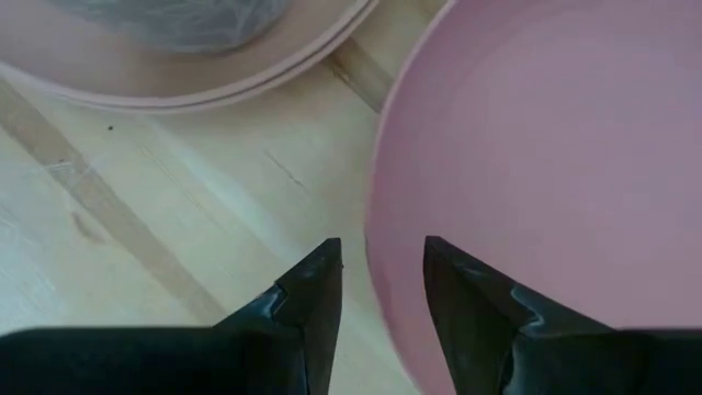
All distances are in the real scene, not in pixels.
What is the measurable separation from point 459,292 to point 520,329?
0.024 metres

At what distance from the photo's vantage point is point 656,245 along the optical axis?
0.487 ft

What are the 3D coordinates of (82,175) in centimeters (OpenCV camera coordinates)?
(-11.1, -0.9, 14.5)

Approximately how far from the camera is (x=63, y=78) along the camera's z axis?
0.138 meters

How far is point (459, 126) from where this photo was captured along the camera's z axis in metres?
0.144

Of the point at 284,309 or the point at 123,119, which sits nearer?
the point at 284,309

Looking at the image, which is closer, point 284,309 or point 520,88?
point 284,309

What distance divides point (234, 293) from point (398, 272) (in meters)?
0.067

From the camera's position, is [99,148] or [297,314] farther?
[99,148]

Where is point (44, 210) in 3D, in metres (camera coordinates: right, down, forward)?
(-0.127, 0.005, 0.146)

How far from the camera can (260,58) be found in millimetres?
143

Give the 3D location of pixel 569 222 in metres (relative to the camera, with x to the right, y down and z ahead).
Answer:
(0.092, 0.010, 0.148)

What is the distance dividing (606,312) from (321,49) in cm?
15.8

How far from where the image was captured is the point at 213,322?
0.475 feet

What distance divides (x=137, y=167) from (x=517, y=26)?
0.534 ft

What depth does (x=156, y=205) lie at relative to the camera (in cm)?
14.5

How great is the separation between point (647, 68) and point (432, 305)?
0.133m

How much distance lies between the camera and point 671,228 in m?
0.148

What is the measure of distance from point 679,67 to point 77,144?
247 millimetres

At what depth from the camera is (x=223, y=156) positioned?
0.145m

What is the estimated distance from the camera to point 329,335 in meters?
0.082
